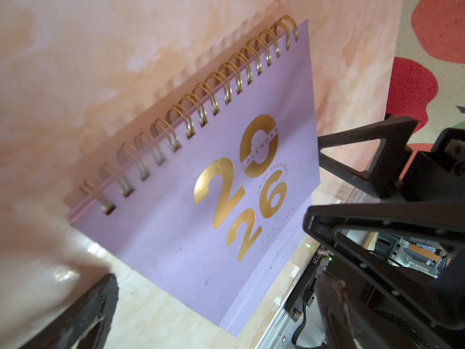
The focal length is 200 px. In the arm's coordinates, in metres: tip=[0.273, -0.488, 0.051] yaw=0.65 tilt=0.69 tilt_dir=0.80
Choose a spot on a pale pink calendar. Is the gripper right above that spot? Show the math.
Pale pink calendar: at (202, 226)
Going straight down, the gripper lands at: (188, 253)
Error right in the image ~ 0.010 m
Error up in the image ~ 0.014 m
Image right, in the arm's axes = (cos(yaw), sin(yaw)) = (cos(0.65), sin(0.65)) = (0.796, 0.605)
Image up, in the arm's axes = (-sin(yaw), cos(yaw)) = (-0.605, 0.796)
Move = error right * image right + error up * image up = 0.010 * (0.796, 0.605) + 0.014 * (-0.605, 0.796) = (-0.001, 0.017) m
New position = tip + move = (0.273, -0.488) + (-0.001, 0.017) = (0.272, -0.471) m
Length of the move = sqrt((-0.001)**2 + 0.017**2) = 0.017 m
Lined up (within 0.02 m)? 0.017 < 0.02, so yes
